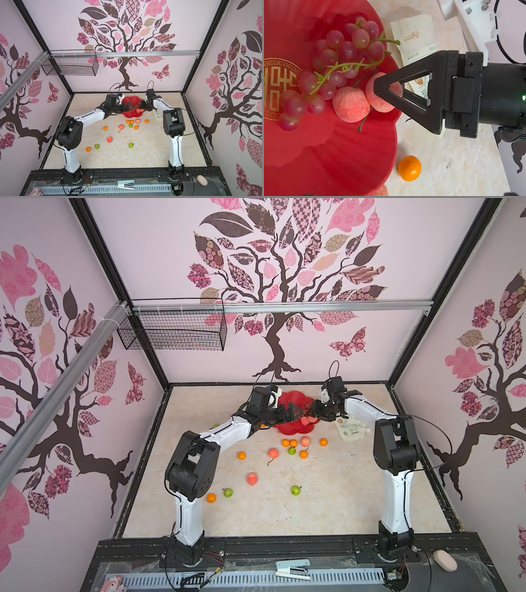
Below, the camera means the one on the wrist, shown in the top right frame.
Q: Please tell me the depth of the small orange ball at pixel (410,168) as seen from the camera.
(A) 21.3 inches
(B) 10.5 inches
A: (B)
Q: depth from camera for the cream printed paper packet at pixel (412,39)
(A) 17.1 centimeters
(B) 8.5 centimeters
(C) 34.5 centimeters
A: (C)
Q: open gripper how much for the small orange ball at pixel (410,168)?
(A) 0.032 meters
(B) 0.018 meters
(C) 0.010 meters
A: (A)
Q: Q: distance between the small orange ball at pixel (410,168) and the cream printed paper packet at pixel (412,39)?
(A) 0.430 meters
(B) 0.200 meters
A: (B)
